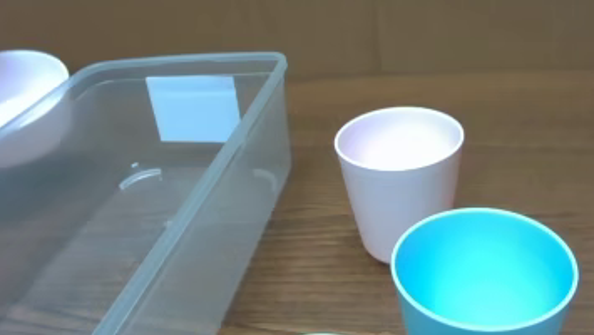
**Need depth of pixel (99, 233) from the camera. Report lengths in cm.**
43.9cm

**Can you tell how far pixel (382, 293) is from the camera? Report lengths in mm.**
334mm

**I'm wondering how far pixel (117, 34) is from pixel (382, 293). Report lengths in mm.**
501mm

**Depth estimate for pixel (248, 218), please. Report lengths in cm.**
36.4cm

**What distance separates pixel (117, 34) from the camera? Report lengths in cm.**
68.1cm

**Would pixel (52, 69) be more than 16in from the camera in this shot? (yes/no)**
yes

